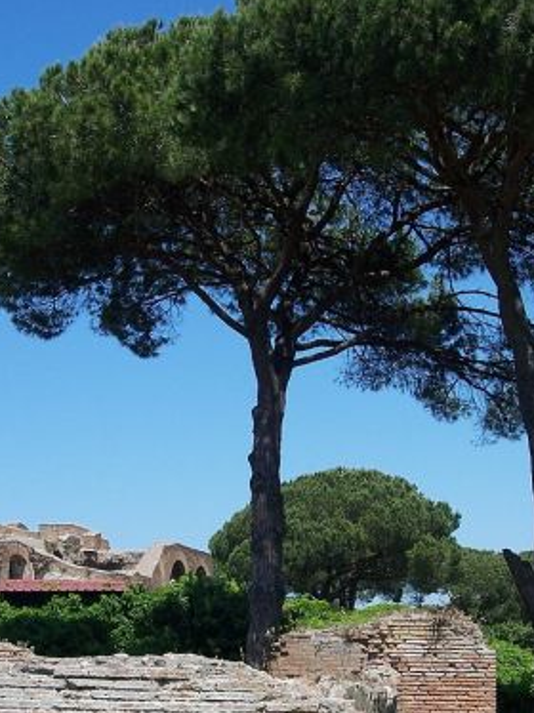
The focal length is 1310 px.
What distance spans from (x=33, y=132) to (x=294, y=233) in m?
3.26

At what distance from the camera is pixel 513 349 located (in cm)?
1380

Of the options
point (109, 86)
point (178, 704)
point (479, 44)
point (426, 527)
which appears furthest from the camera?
point (426, 527)

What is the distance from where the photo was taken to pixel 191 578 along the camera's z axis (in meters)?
17.9

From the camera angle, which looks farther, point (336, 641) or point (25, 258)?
point (25, 258)

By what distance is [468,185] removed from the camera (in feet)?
45.7

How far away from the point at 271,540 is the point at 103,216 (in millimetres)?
4328

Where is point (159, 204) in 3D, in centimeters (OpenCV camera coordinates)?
(-129, -181, 1583)

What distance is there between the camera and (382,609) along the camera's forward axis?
15.1m

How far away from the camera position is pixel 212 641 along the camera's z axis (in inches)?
661

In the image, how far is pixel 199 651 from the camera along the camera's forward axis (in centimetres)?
1665

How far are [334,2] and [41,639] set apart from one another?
878cm

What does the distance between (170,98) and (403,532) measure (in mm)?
18593

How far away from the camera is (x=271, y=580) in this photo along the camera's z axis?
14763 mm

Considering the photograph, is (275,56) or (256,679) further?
(275,56)

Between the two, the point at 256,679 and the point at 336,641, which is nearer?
the point at 256,679

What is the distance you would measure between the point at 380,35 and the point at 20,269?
5.85 meters

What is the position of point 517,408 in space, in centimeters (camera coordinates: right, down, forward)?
(315, 66, 1641)

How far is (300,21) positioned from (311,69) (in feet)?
1.55

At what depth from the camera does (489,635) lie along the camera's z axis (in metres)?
17.6

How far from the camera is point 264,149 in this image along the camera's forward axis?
13.4 meters

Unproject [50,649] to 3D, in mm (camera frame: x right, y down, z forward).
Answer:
(-2744, 3711, 16592)

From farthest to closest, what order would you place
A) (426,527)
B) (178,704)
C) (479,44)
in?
1. (426,527)
2. (479,44)
3. (178,704)
